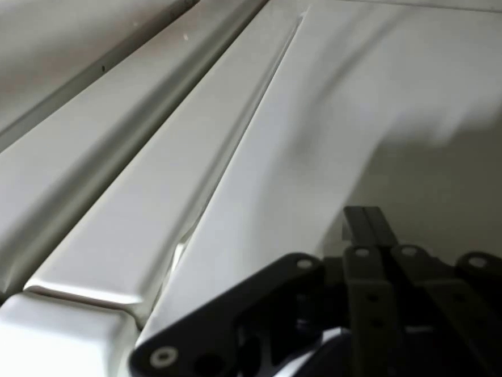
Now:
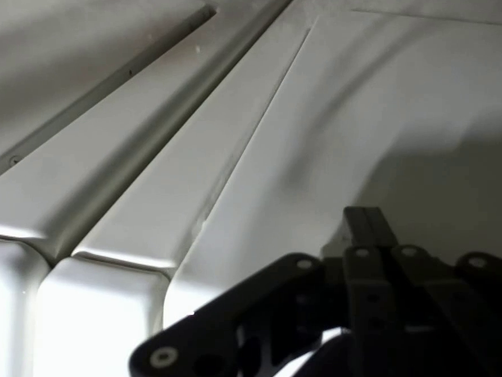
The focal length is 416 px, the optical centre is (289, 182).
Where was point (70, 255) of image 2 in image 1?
[21, 289]
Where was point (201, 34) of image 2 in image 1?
[186, 23]
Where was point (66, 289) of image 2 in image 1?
[11, 333]
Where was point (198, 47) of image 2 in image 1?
[185, 34]
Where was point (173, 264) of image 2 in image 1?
[139, 299]
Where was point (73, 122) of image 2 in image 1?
[37, 127]
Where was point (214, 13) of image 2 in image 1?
[197, 0]
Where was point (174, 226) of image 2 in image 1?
[143, 252]
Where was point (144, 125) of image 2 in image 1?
[116, 129]
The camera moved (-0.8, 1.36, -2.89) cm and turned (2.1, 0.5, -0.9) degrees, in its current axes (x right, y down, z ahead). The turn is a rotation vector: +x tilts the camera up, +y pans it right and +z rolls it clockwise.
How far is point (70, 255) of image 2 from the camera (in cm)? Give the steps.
Same point in image 1: (21, 289)
Lens distortion: small
With the camera's turn undone = (21, 289) rotated by (-2.1, -0.5, 0.9) degrees = (11, 302)
Disparity in x = 11 - 70 = -59 px
Pixels from centre = 11 - 289 = -278 px
Depth = (focal length · move right - pixels from centre · move ahead) / disparity = (416 · (-0.8) - (-278) · (-2.89)) / (-59) = (-332.8 - 803.42) / (-59) = -1136.22 / (-59) = 19.3 cm
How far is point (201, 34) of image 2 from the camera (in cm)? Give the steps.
Same point in image 1: (186, 23)
Lens distortion: small
With the camera's turn undone = (186, 23) rotated by (-2.1, -0.5, 0.9) degrees = (186, 38)
Disparity in x = 186 - 201 = -15 px
Pixels from centre = 186 - 289 = -103 px
Depth = (focal length · move right - pixels from centre · move ahead) / disparity = (416 · (-0.8) - (-103) · (-2.89)) / (-15) = (-332.8 - 297.67) / (-15) = -630.47 / (-15) = 42.0 cm
